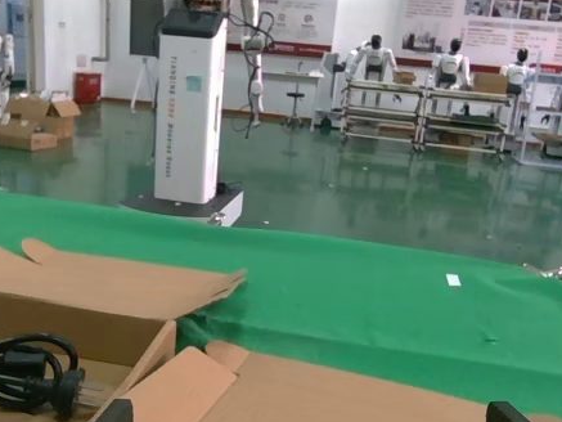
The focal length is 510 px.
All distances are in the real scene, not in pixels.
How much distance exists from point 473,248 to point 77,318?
2971mm

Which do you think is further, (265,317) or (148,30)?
(148,30)

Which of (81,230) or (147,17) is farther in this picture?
(147,17)

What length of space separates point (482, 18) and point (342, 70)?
1.783m

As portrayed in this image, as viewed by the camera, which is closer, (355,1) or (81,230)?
(81,230)

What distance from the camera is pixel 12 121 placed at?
4.713 metres

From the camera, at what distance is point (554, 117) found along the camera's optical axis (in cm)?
555.5

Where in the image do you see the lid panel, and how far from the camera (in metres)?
(372, 413), 0.409 metres

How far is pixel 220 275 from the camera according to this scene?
2.080 ft

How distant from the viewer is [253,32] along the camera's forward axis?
2849 mm

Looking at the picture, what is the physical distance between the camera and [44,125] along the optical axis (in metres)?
4.860

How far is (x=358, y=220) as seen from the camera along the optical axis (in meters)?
3.442

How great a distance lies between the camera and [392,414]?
412 millimetres

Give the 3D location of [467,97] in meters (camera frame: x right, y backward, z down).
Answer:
(2.012, -5.447, -1.231)

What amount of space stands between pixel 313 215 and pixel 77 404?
3110mm

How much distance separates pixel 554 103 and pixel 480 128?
901 millimetres

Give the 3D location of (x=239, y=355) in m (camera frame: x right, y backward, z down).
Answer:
(-0.039, -0.476, 0.136)

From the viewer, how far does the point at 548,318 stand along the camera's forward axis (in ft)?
1.984
